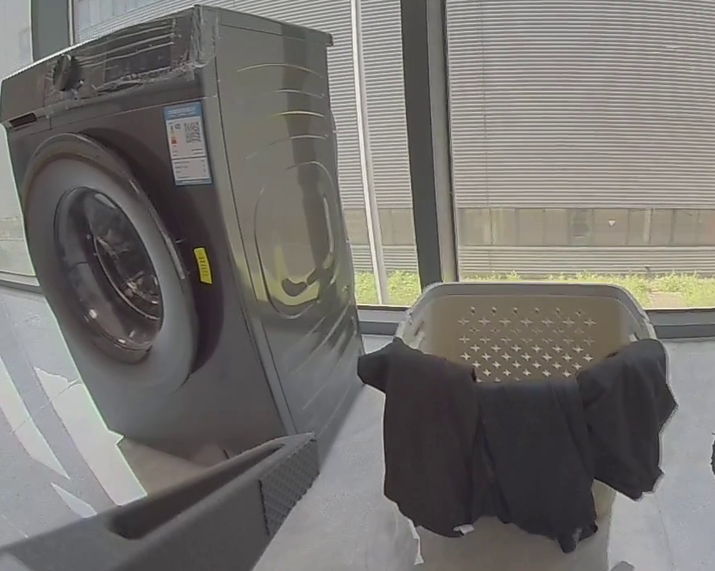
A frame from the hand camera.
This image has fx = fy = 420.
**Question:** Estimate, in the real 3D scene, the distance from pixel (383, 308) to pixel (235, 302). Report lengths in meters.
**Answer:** 0.755m

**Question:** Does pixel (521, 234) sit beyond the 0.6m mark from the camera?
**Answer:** yes

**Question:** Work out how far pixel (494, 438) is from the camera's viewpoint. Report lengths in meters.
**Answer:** 0.548m

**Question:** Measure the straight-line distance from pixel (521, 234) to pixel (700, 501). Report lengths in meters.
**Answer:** 0.800m

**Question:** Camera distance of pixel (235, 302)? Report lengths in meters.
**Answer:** 0.665m

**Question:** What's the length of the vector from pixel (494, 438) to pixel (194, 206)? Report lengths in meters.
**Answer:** 0.528m

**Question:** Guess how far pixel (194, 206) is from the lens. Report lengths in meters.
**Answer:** 0.618m

